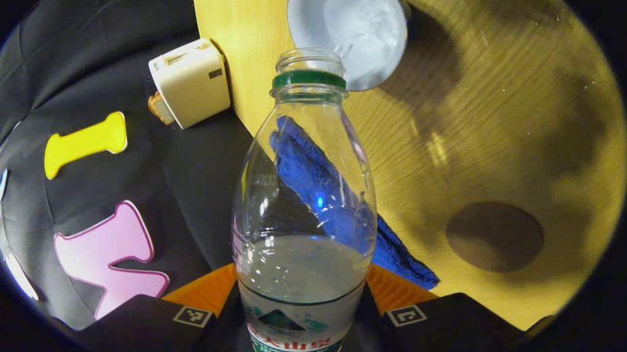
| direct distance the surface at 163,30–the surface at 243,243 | 0.891m |
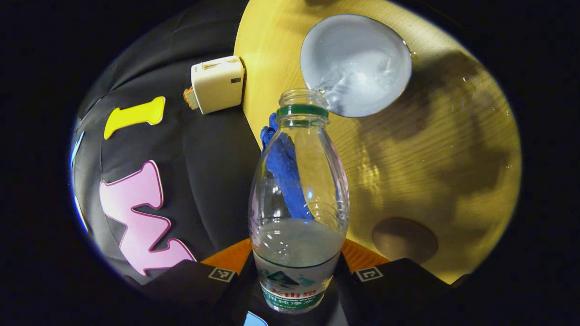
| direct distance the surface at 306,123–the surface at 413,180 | 0.132m |
